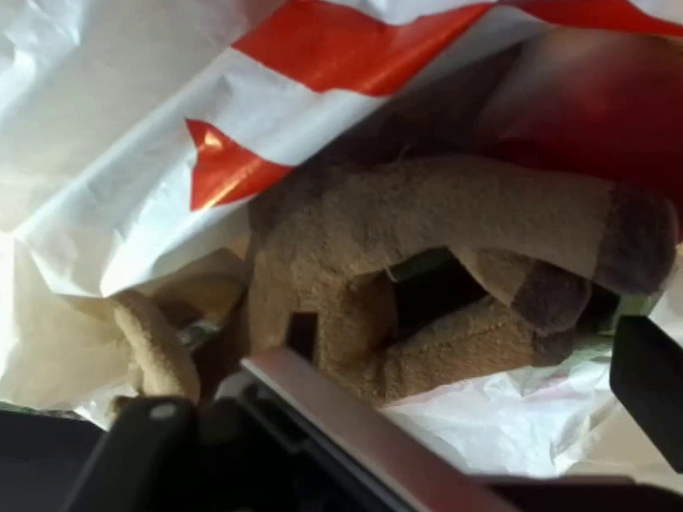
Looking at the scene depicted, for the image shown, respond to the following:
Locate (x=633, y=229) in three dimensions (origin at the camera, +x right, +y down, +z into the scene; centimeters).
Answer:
(6.8, -0.6, 14.1)

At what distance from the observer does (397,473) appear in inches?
3.38

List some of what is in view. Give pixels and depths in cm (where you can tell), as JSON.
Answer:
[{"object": "brown plush toy", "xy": [317, 276], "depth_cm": 17.5}, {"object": "white plastic bag", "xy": [92, 142]}]

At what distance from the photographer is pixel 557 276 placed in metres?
0.156

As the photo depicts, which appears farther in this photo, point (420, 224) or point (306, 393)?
point (420, 224)

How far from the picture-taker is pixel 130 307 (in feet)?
0.678

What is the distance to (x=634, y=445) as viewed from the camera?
243 millimetres

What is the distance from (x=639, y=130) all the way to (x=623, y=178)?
0.040 ft

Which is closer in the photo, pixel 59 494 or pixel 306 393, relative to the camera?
pixel 306 393

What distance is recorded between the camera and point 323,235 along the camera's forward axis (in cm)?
16.8

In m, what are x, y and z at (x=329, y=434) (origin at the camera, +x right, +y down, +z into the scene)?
(-0.002, 0.027, 0.094)

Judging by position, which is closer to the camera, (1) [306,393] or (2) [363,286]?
(1) [306,393]

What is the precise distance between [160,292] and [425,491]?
0.152 metres

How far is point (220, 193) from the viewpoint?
0.156m

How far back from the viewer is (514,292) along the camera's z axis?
0.160 meters

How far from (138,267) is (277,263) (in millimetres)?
40

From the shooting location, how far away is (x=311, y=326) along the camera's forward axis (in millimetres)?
148

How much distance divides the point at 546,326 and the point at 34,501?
3.090 feet
